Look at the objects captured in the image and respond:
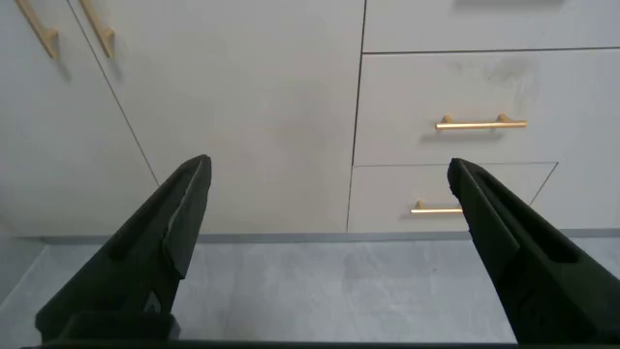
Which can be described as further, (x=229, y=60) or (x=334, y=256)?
(x=334, y=256)

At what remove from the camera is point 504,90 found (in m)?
0.554

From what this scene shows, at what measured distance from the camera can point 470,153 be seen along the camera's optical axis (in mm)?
668

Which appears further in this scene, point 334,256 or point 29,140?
point 334,256

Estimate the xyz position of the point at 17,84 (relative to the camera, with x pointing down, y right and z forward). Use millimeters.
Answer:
(-145, -477, 510)

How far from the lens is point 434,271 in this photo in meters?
0.796

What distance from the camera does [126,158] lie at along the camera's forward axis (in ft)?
2.082

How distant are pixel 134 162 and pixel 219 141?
0.611 ft

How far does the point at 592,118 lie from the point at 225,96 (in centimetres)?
69.1

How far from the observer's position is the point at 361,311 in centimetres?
73.3

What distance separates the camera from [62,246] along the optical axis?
83.7 cm

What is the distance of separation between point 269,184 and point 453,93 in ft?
1.384

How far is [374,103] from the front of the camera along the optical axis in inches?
22.61

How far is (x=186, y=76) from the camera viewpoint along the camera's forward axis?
521 mm

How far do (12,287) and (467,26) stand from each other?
3.714 ft

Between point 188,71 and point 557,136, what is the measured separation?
2.351ft

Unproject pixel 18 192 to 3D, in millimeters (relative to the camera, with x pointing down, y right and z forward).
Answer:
(43, -660, 707)

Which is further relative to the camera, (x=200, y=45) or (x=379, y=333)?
(x=379, y=333)

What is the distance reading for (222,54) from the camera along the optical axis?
1.625 feet

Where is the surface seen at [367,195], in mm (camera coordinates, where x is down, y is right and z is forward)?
(53, 140, 772)

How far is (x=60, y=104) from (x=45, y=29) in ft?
0.451
